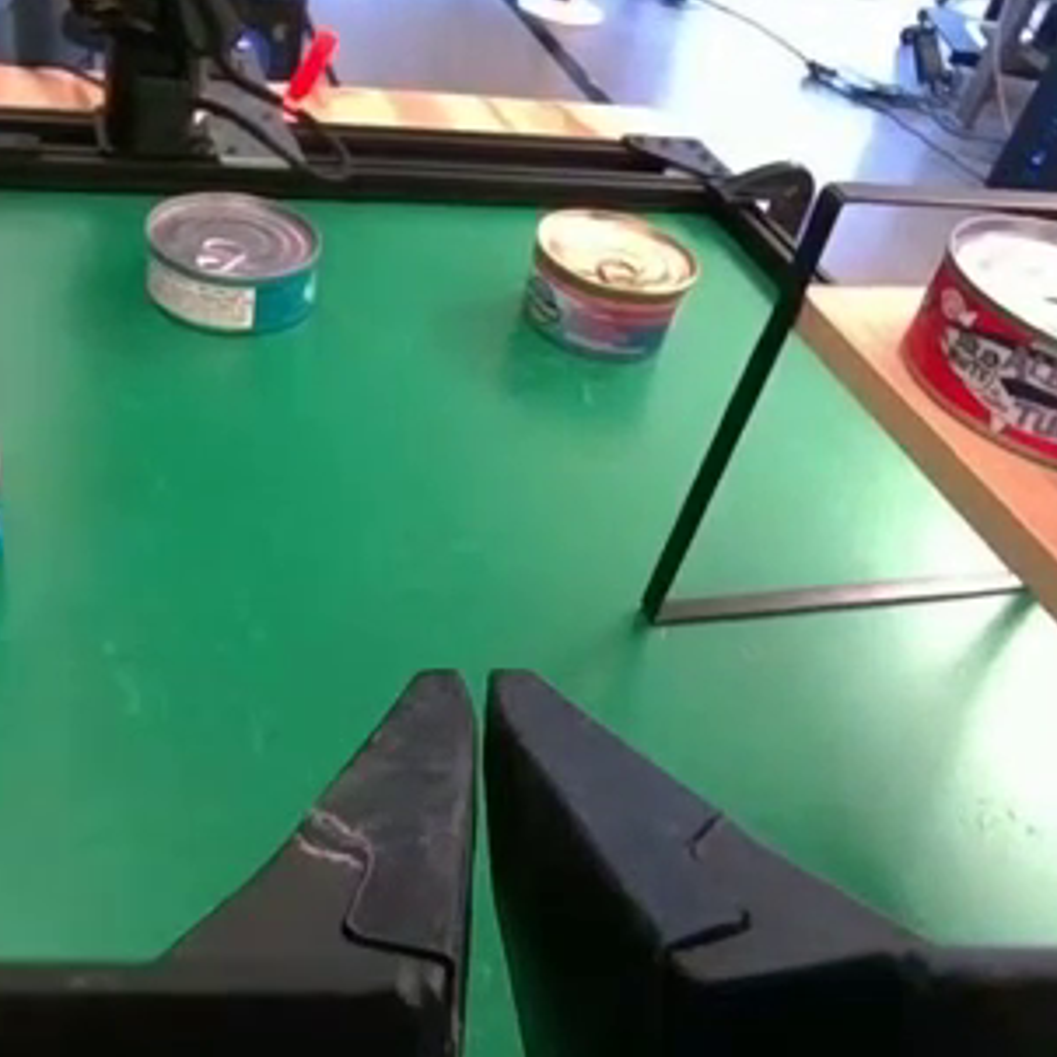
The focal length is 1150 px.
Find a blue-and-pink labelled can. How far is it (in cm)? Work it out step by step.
Position in the image: (617, 267)
Endpoints: (533, 271), (681, 299)
Size in pixels = sqrt((681 - 533)**2 + (299 - 271)**2) = 151 px
Physical size ~ 7.5 cm
Distance from the camera = focal length * physical size / size in pixels = 1150 * 7.5 / 151 = 57.1 cm
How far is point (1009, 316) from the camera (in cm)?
28.7
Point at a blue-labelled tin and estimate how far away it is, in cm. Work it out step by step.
Position in the image: (229, 239)
Endpoints: (148, 262), (316, 262)
Size in pixels = 316 - 148 = 168 px
Physical size ~ 8.0 cm
Distance from the camera = focal length * physical size / size in pixels = 1150 * 8.0 / 168 = 54.8 cm
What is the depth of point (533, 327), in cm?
60.2
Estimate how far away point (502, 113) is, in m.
0.827
